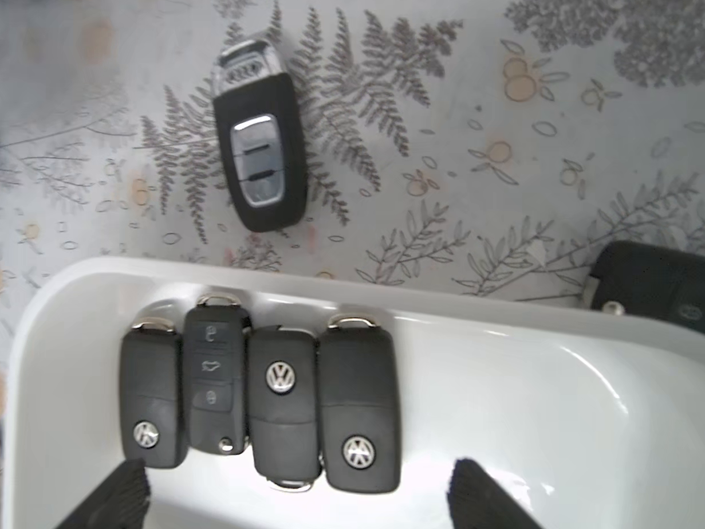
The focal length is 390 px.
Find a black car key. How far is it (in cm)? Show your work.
Position in the image: (357, 374)
Edge pixels: (319, 407), (399, 402)
Span in pixels = sqrt((399 - 319)^2 + (407 - 402)^2) = 80 px
True span ≈ 3.2 cm
Distance = focal length * true span / span in pixels = 390 * 3.2 / 80 = 15.6 cm
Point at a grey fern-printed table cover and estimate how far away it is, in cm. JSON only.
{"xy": [560, 85], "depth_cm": 15.0}
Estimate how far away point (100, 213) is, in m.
0.214
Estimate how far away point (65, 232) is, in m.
0.221
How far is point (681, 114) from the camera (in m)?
0.140
